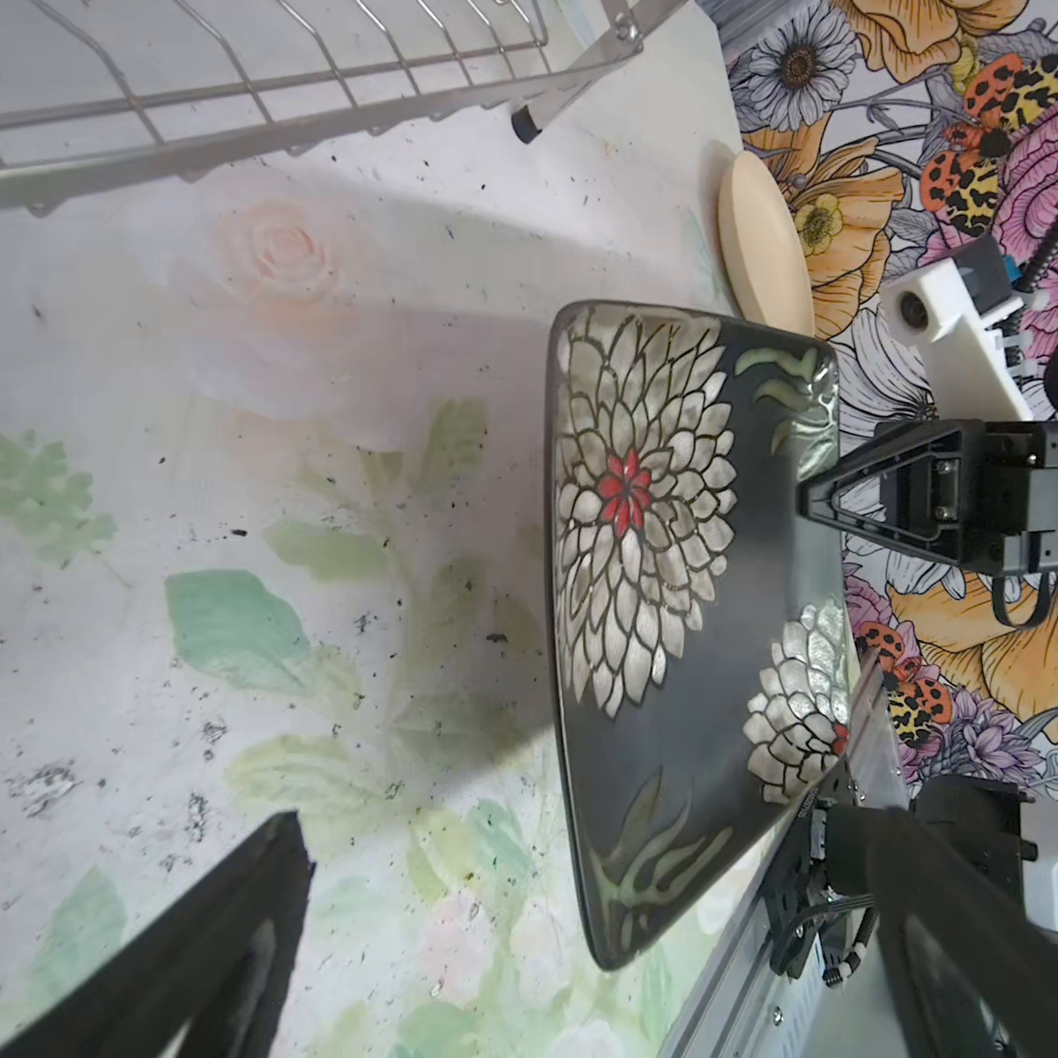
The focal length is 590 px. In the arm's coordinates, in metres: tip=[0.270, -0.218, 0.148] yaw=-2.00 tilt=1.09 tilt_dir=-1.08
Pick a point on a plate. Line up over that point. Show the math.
Plate: pixel (647, 549)
Going straight down, the gripper lands at: (235, 793)
Gap right in the picture ≈ 0.082 m
Gap up in the picture ≈ 0.071 m
Picture right, in the arm's axes = (cos(yaw), sin(yaw)) = (cos(-2.00), sin(-2.00)) = (-0.416, -0.909)
Picture up, in the arm's axes = (-sin(yaw), cos(yaw)) = (0.909, -0.416)
Move = gap right * picture right + gap up * picture up = 0.082 * (-0.416, -0.909) + 0.071 * (0.909, -0.416) = (0.030, -0.104) m
New position = tip + move = (0.270, -0.218) + (0.030, -0.104) = (0.300, -0.322) m
Length of the move = sqrt(0.030^2 + (-0.104)^2) = 0.108 m
Lined up already (within 0.02 m)? 0.108 >= 0.02, so no
